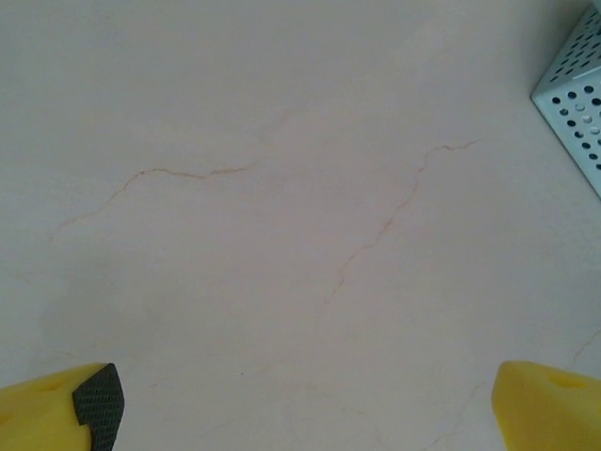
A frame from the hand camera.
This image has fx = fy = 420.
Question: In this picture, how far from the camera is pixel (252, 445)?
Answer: 27.0 cm

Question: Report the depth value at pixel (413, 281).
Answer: 34.0 cm

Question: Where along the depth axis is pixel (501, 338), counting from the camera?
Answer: 37.8 cm

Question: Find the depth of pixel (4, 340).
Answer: 21.8 cm

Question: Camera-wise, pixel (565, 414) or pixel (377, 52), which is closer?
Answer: pixel (565, 414)

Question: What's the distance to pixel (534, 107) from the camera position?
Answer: 43.0 cm

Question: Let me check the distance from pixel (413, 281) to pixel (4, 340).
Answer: 27.6 cm

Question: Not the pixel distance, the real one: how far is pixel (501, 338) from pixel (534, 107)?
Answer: 23.7 cm

